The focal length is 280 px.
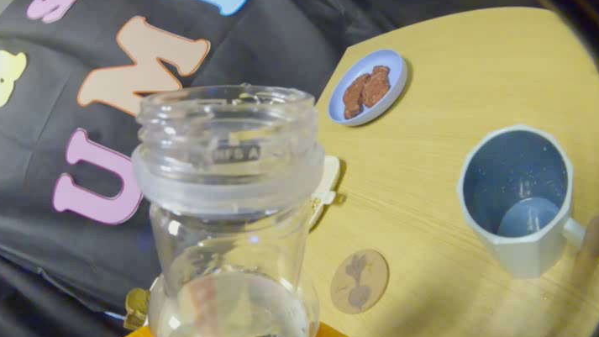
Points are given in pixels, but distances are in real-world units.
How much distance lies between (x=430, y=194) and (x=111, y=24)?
3.140ft

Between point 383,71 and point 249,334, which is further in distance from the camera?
point 383,71

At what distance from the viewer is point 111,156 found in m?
0.665

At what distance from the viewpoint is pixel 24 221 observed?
0.567 metres

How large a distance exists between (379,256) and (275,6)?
86.7cm

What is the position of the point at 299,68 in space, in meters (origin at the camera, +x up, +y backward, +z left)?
(0.352, -0.797, -0.015)

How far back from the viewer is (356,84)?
0.552 m

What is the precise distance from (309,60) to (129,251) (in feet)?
2.930

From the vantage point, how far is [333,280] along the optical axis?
12.96 inches

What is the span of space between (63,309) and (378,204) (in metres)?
1.009

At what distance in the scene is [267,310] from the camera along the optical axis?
78mm

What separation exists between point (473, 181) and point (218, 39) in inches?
31.51

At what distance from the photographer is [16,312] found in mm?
397

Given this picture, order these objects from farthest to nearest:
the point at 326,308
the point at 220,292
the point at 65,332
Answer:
the point at 65,332, the point at 326,308, the point at 220,292

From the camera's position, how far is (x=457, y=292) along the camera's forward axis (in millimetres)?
198

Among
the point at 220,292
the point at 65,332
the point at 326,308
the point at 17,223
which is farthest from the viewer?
the point at 17,223

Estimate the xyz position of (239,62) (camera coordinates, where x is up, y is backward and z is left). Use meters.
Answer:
(0.367, -0.753, 0.159)

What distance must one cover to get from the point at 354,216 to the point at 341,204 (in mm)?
41

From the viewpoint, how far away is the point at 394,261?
0.280 metres

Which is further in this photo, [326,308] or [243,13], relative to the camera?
[243,13]

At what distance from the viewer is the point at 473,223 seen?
0.453 ft

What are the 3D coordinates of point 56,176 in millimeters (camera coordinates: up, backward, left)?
(8, -605, 731)

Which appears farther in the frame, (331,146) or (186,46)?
(186,46)
